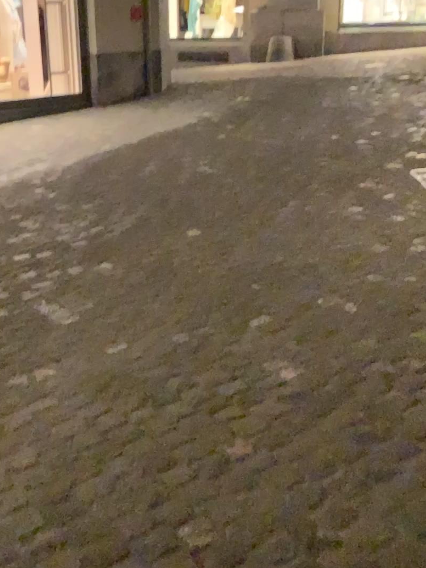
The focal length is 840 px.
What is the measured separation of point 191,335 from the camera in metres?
3.15

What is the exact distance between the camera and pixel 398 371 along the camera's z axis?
2.72 m

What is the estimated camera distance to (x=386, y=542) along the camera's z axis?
1.92m

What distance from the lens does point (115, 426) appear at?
2557 millimetres

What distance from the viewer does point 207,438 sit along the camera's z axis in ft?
7.98

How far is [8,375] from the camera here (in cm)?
300

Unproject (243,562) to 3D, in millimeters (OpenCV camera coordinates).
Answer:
(68, 632, 1902)

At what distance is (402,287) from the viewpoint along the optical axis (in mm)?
3436

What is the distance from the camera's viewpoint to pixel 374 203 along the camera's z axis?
4.62m

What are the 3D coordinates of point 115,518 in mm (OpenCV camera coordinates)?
(-246, 593, 2104)

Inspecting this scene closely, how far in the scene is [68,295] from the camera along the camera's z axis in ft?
12.2
